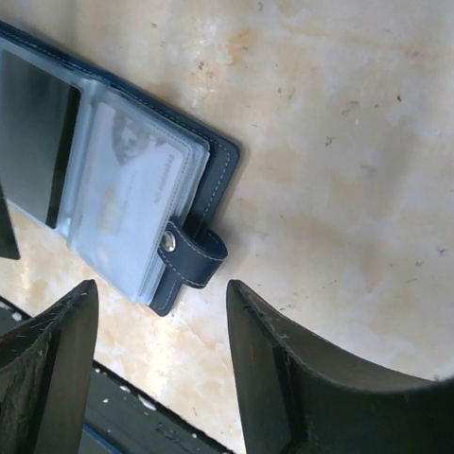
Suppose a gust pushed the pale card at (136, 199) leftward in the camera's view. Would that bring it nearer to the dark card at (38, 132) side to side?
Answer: Yes.
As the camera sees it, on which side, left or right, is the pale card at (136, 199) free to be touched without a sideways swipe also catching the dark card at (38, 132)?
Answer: Right.
